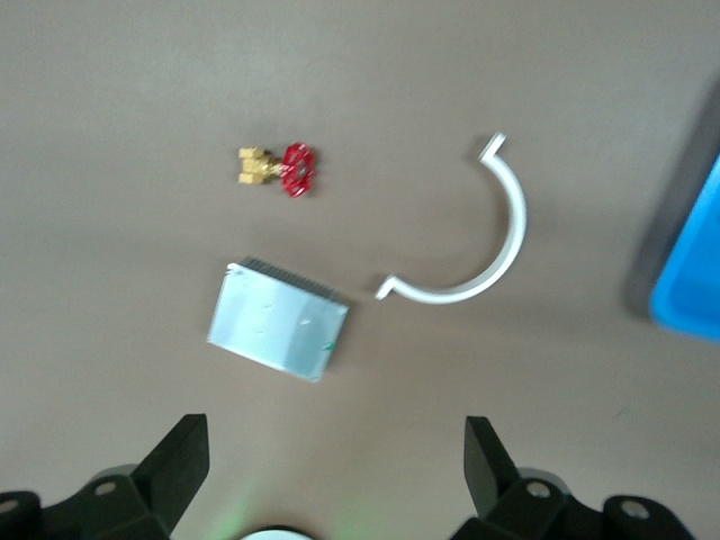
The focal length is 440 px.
Hey, is the red valve within 20 centimeters of your fingertips right now? Answer yes or no.

No

